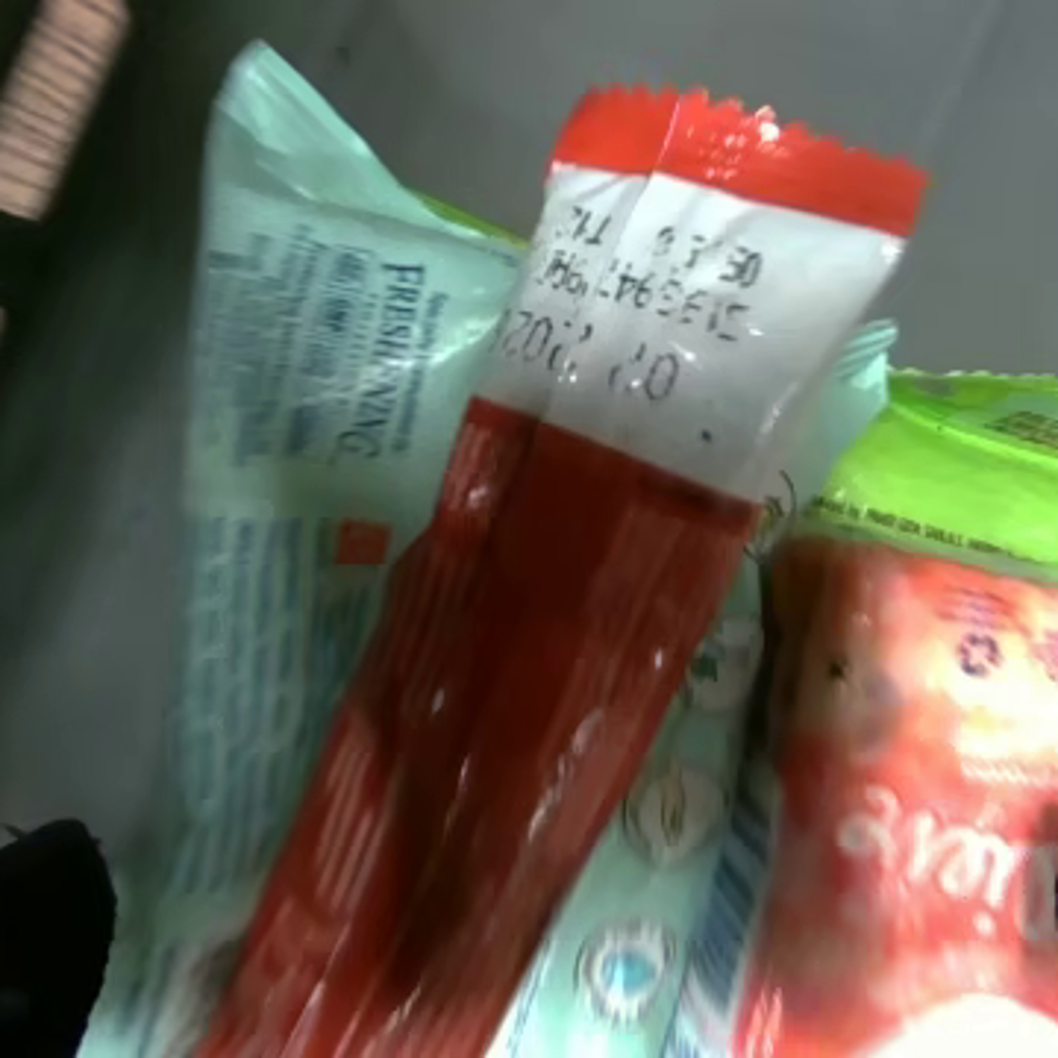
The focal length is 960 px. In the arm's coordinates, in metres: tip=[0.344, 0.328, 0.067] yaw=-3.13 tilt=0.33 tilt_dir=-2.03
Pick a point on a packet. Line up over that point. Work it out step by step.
Packet: at (680, 321)
Going straight down, the gripper lands at: (580, 869)
Error right in the image: about 0.008 m
Error up in the image: about 0.053 m
Image right, in the arm's axes = (cos(yaw), sin(yaw)) = (cos(-3.13), sin(-3.13)) = (-1.000, -0.012)
Image up, in the arm's axes = (-sin(yaw), cos(yaw)) = (0.012, -1.000)
Move = error right * image right + error up * image up = 0.008 * (-1.000, -0.012) + 0.053 * (0.012, -1.000) = (-0.007, -0.053) m
New position = tip + move = (0.344, 0.328) + (-0.007, -0.053) = (0.337, 0.275) m
Length of the move = sqrt((-0.007)^2 + (-0.053)^2) = 0.053 m
Lined up before the move (within 0.02 m)? 0.053 >= 0.02, so no
